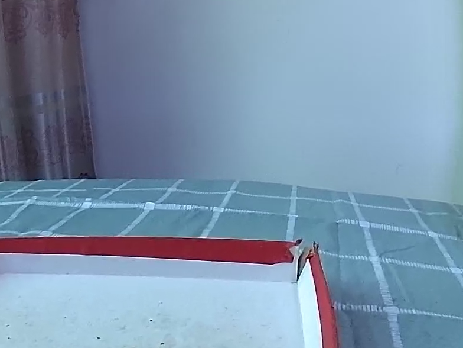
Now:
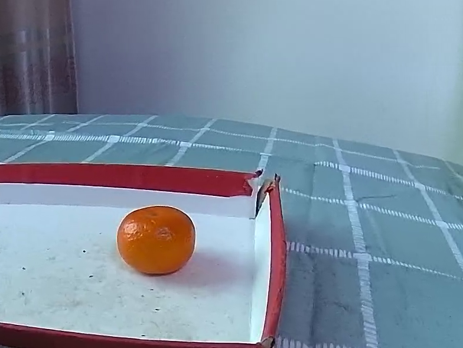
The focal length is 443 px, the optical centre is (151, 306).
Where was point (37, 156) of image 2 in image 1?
[81, 225]
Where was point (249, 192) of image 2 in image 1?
[291, 259]
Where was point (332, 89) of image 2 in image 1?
[340, 139]
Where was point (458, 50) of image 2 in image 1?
[457, 90]
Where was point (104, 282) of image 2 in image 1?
out of view
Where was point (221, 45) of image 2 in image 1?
[232, 102]
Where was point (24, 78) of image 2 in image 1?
[42, 139]
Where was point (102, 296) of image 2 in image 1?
out of view
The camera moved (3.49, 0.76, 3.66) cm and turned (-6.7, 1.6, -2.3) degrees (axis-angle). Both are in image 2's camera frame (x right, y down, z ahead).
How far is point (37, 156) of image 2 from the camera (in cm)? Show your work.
Same point in image 1: (81, 225)
Lens distortion: too large to triangulate
Depth ≈ 48.3 cm
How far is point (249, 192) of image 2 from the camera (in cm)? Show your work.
Same point in image 1: (291, 259)
Lens distortion: too large to triangulate
Depth ≈ 31.7 cm
